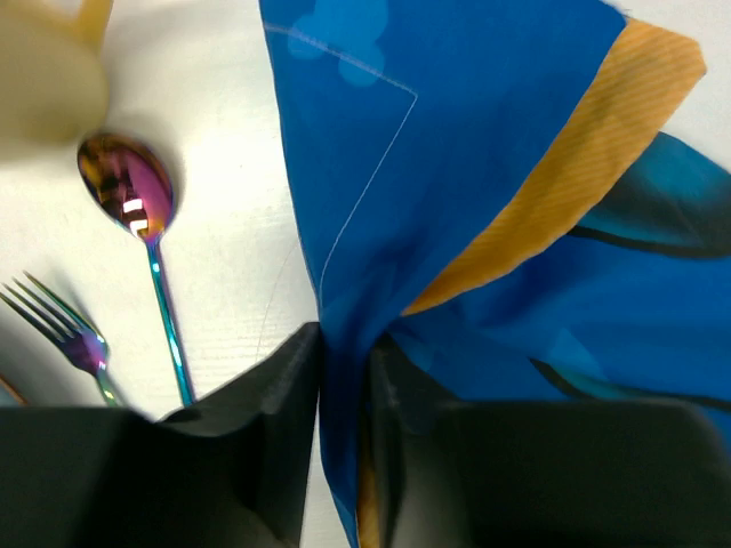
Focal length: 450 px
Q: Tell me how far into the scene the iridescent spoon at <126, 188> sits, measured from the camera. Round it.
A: 8 inches
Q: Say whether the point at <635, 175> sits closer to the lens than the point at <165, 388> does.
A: yes
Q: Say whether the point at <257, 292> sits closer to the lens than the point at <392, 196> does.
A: no
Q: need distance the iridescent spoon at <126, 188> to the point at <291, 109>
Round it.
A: 3 inches
